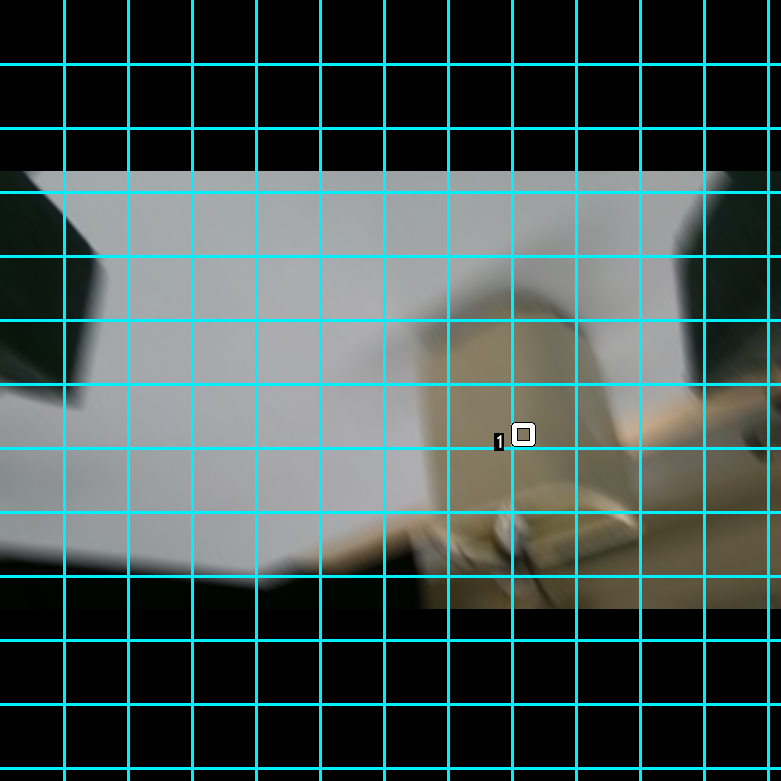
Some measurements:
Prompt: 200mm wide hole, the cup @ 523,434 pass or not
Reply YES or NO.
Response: YES

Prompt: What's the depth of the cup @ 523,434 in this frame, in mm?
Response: ~290mm

